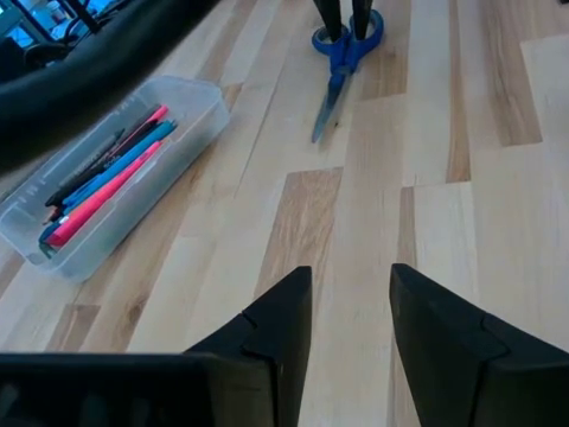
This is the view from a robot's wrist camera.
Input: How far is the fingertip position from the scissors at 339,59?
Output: It measures 311 mm.
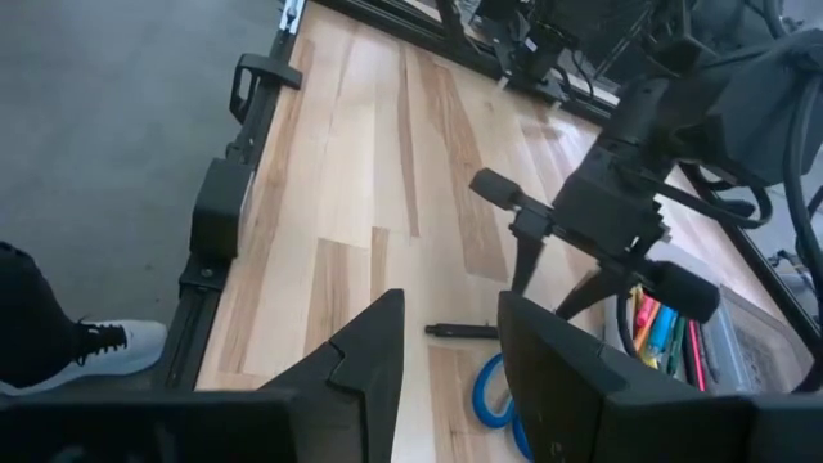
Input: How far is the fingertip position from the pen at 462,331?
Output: It measures 218 mm.
